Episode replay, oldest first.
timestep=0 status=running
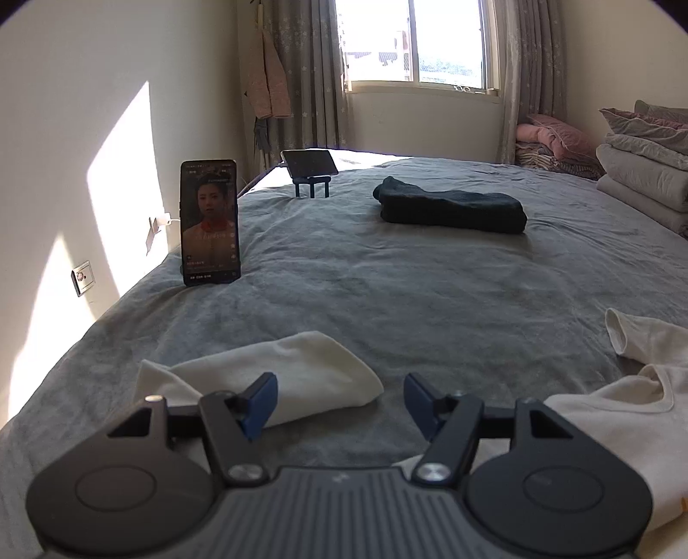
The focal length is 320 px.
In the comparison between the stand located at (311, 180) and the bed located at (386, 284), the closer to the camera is the bed.
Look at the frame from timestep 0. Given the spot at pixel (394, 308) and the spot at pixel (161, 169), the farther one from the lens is the spot at pixel (161, 169).
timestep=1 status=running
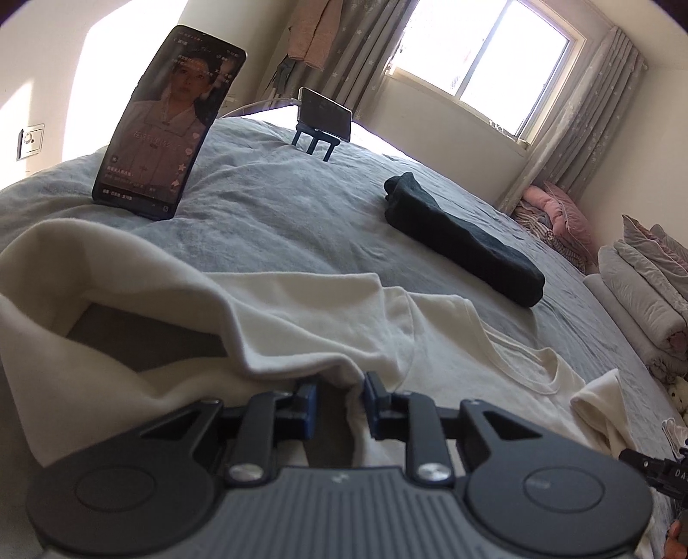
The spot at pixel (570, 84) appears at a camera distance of 1.597 meters.
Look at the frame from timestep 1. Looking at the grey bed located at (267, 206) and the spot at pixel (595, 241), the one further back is the spot at pixel (595, 241).
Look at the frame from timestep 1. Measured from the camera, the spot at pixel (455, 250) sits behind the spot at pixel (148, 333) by 0.285 meters.
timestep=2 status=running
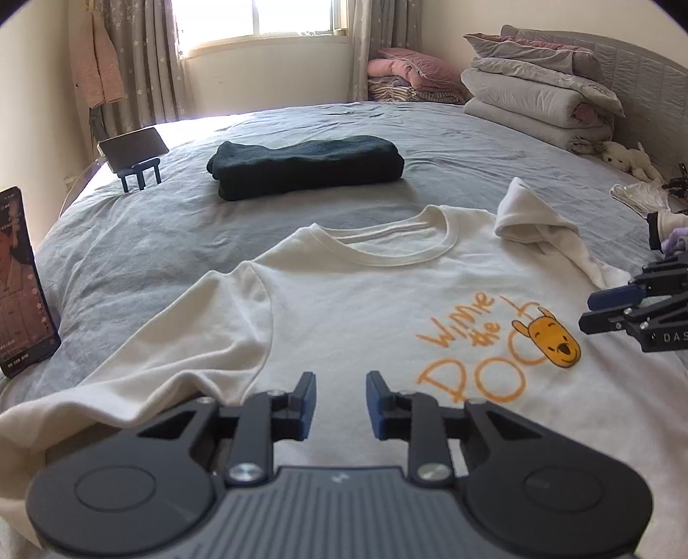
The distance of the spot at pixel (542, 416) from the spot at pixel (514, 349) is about 0.056 meters.
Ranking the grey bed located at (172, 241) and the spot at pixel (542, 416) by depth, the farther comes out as the grey bed located at (172, 241).
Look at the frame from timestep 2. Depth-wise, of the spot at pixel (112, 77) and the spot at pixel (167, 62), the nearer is the spot at pixel (112, 77).
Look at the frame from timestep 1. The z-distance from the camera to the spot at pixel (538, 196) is 1.922 meters.
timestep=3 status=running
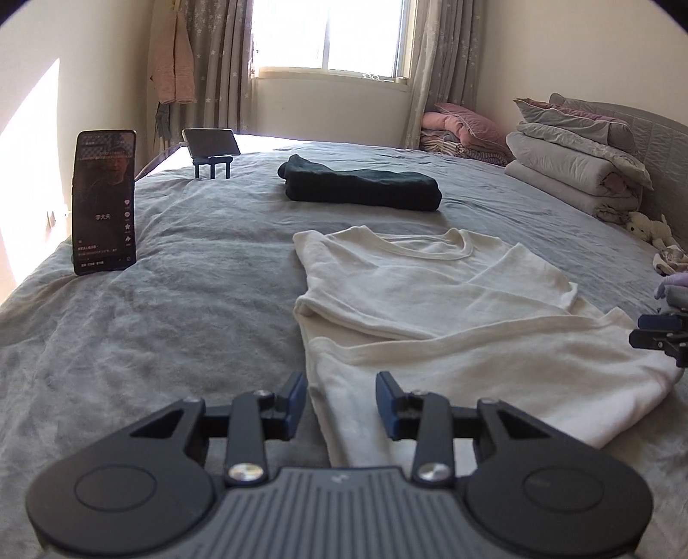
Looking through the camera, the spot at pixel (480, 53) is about 1.984 meters away.
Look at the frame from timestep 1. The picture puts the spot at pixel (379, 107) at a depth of 2.008 meters.
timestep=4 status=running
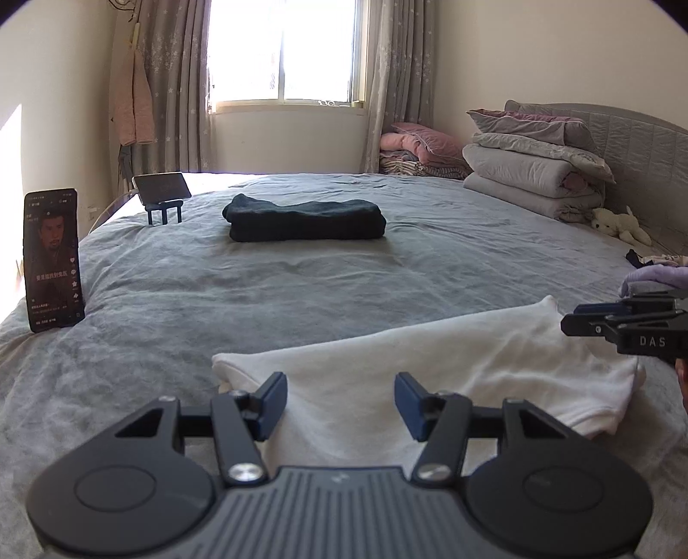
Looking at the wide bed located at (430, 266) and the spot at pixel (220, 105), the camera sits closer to the wide bed located at (430, 266).
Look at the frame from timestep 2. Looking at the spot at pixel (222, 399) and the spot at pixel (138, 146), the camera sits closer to the spot at pixel (222, 399).
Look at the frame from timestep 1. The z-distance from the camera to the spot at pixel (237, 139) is 0.422 meters.
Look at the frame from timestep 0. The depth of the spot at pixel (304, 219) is 0.556 meters.
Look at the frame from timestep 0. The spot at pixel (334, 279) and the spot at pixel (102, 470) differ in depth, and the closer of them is the spot at pixel (102, 470).
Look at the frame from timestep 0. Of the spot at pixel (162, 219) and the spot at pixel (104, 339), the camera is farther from the spot at pixel (162, 219).
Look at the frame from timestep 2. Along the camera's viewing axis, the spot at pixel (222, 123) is 1.013 meters out.
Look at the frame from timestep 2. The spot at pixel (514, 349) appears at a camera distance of 0.204 meters.
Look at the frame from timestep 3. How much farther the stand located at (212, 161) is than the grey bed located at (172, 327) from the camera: 0.399 meters.
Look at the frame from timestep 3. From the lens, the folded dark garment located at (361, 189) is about 0.506 meters away.
